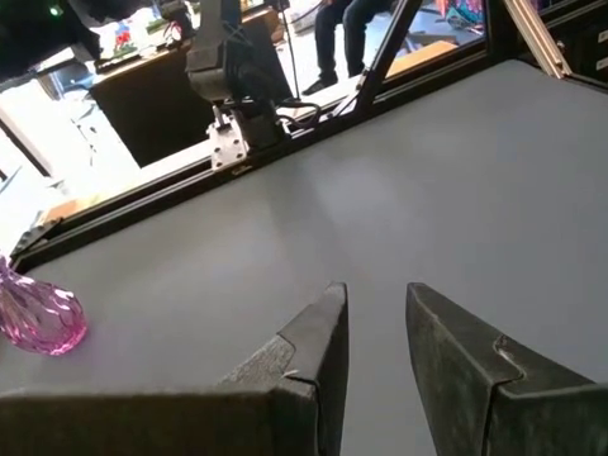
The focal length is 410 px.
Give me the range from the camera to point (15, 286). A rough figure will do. Roughly 15 in.
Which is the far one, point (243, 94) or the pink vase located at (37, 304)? That would be point (243, 94).
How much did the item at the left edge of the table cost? Can't tell from the photo
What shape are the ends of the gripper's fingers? Tapered, wedge-like
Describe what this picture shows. Two dark gripper fingers reach over a mostly bare grey table with a shiny pink glass-like object at its left edge, while a robot arm and a person's legs are visible beyond the table's black frame.
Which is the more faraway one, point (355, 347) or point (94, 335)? Looks like point (94, 335).
